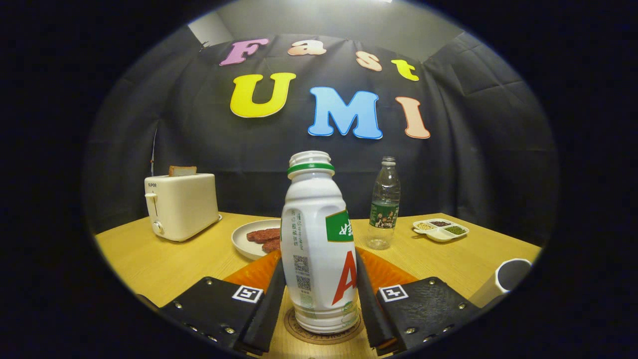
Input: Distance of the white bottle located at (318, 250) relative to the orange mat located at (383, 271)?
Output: Roughly 1.9 inches
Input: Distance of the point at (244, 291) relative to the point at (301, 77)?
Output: Roughly 33.5 inches
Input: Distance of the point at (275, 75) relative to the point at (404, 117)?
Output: Roughly 27.1 inches
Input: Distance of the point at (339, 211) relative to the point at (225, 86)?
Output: Roughly 34.0 inches
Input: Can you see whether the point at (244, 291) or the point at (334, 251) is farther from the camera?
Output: The point at (334, 251)
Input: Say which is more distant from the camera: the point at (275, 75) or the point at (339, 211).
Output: The point at (275, 75)
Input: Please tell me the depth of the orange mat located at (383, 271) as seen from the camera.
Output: Roughly 3.6 inches
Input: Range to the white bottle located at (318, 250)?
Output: Roughly 3.8 inches
